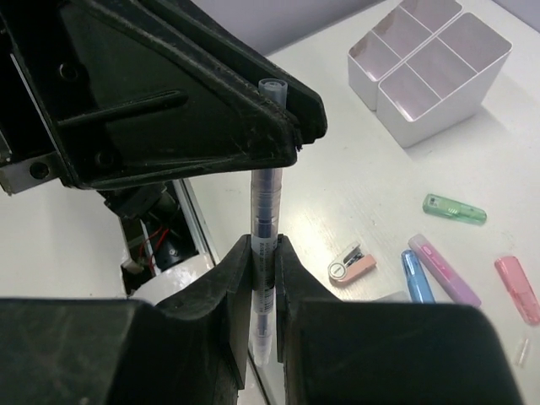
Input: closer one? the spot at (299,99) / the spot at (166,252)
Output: The spot at (299,99)
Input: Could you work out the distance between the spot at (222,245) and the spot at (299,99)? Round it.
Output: About 0.45 metres
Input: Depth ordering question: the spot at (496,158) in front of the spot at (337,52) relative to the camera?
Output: Yes
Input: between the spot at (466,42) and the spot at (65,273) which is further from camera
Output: The spot at (65,273)
